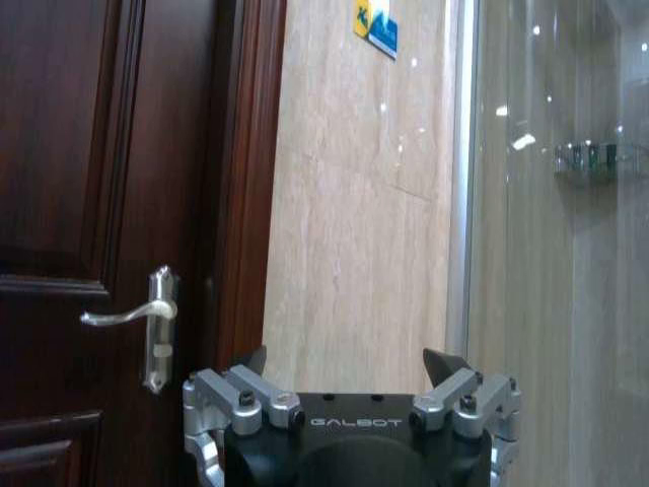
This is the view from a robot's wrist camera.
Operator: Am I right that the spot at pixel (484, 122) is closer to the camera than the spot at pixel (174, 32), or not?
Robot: no
